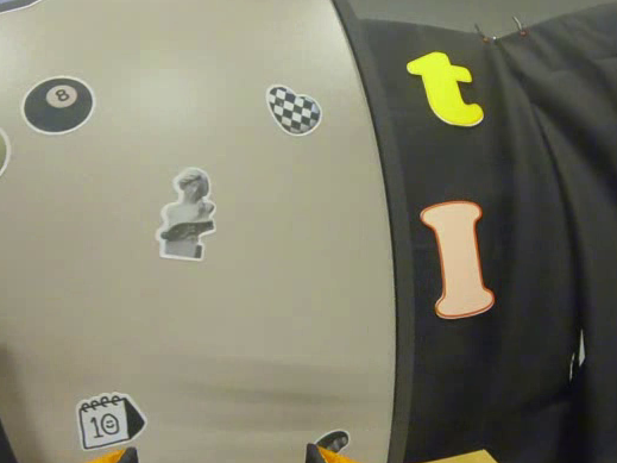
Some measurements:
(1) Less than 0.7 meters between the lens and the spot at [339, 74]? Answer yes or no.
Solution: yes
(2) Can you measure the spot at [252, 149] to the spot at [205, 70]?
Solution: Estimated: 0.073 meters.
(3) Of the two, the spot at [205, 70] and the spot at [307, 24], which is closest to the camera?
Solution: That's the spot at [205, 70].
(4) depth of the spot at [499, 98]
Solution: About 0.918 meters from the camera.
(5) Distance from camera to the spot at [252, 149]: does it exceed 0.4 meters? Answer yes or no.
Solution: no
